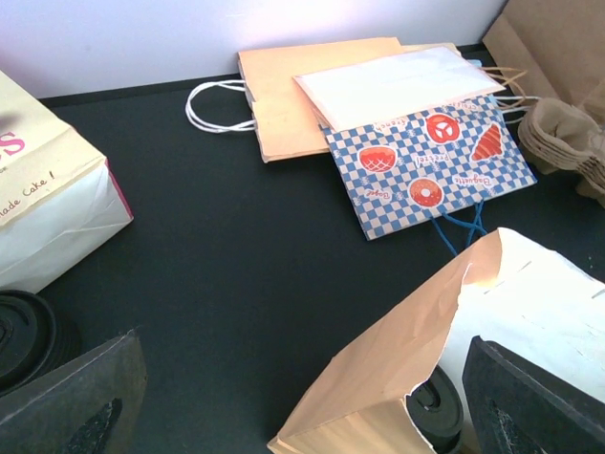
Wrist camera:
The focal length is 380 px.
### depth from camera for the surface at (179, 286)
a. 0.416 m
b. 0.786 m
a.

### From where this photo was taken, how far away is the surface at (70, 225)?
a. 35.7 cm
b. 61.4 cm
a.

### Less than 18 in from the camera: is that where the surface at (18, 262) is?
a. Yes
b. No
a.

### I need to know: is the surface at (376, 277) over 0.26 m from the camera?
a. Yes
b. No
a.

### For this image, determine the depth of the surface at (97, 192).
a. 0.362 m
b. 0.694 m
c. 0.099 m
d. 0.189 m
a.

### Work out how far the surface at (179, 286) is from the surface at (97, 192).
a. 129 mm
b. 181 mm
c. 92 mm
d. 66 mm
a.

